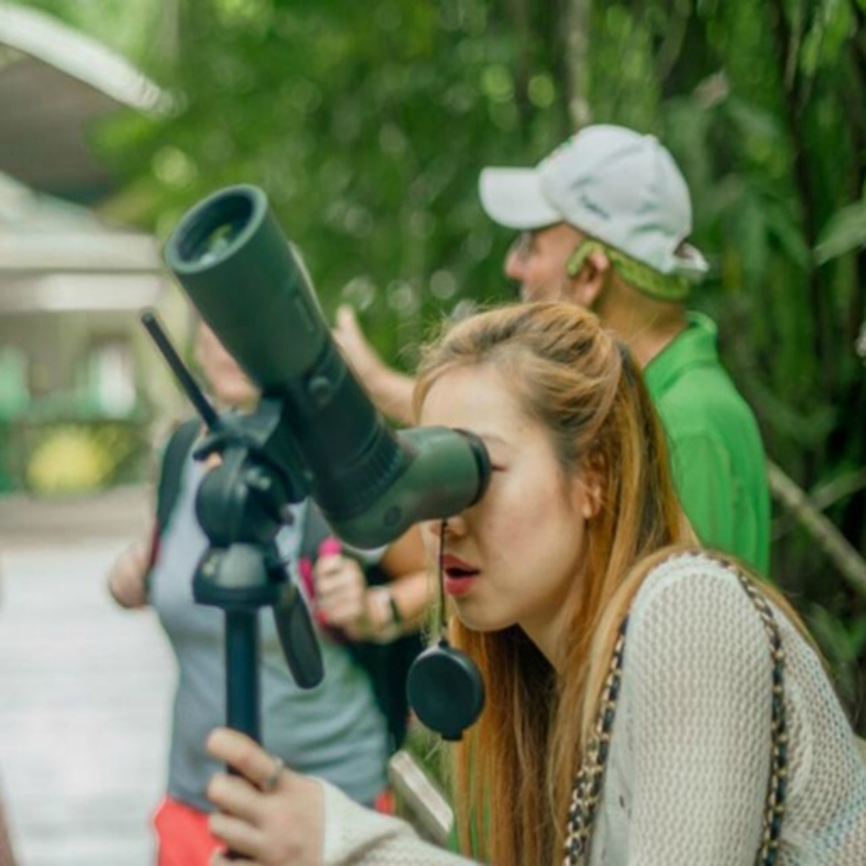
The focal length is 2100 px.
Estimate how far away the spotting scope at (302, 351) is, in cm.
151.4
